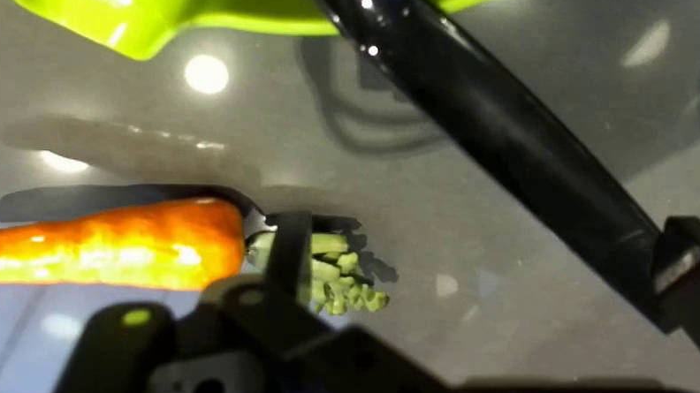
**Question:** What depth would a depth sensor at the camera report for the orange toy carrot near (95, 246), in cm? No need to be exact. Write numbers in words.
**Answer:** Twenty-seven centimetres

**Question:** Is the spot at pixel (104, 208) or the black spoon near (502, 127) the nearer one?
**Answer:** The black spoon near (502, 127)

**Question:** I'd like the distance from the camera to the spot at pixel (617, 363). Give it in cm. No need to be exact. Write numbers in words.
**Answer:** Thirty-seven centimetres

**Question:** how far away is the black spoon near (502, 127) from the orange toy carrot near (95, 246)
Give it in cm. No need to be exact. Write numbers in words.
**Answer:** Twenty centimetres

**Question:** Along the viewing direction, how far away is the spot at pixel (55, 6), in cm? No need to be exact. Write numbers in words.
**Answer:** Fifteen centimetres

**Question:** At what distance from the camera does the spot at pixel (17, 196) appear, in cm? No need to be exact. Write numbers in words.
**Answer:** Thirty-one centimetres

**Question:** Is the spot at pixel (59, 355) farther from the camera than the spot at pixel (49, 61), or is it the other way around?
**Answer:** The spot at pixel (59, 355)

